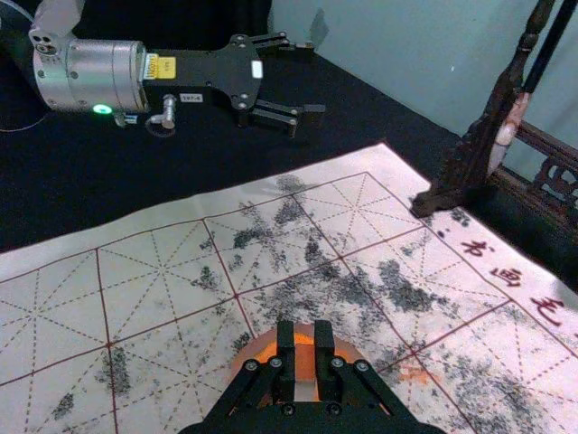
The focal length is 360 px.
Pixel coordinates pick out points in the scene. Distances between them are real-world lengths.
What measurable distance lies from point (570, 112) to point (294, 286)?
1.065 feet

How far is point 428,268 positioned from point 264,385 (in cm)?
22.8

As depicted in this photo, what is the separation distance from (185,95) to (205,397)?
22.8 centimetres

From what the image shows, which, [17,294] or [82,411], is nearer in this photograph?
[82,411]

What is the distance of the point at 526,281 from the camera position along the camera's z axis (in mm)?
295

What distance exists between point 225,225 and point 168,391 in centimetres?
15.9

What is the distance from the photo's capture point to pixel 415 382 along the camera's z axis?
237 mm

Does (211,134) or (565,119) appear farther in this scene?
(211,134)

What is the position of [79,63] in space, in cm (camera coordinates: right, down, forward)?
(-15.7, -11.6, 26.6)

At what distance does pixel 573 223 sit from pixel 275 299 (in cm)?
23.0

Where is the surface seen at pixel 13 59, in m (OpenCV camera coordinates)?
(-0.204, -0.118, 0.264)

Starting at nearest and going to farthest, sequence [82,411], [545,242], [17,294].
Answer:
[82,411] < [17,294] < [545,242]

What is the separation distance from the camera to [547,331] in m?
0.26

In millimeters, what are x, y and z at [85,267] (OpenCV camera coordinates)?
(-175, 43, 307)

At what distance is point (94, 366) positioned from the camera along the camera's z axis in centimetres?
24.5

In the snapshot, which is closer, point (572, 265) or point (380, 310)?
point (380, 310)

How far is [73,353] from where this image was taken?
0.25m

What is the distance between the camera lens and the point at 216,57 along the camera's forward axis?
0.985 feet

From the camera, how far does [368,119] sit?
1.669 feet

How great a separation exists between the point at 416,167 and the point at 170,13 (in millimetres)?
693

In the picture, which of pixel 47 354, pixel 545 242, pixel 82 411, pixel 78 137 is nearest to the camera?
pixel 82 411

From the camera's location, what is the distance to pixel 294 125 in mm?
283

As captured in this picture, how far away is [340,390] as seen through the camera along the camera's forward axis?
0.13 metres
